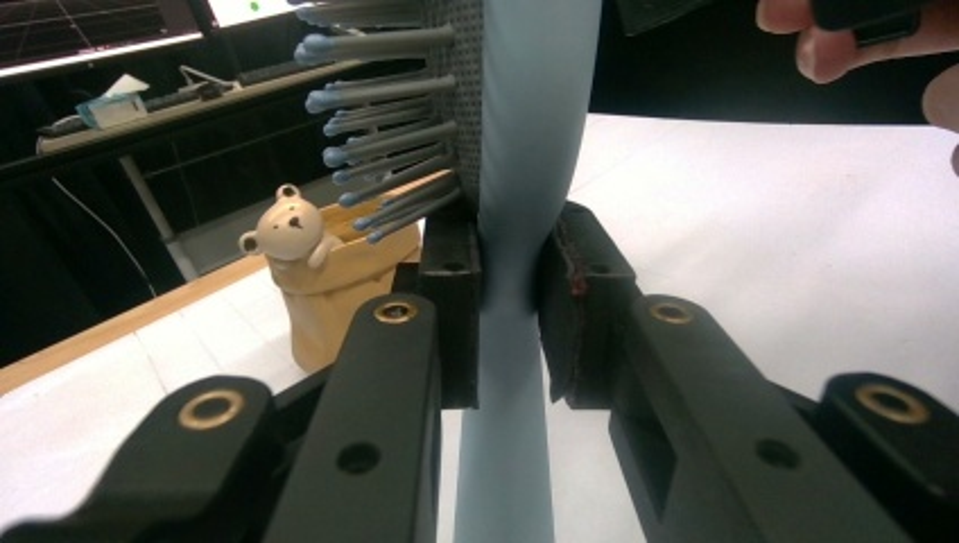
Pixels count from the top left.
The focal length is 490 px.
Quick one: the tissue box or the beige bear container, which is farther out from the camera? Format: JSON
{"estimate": "tissue box"}

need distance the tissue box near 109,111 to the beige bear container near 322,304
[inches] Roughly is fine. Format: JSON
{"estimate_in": 45}

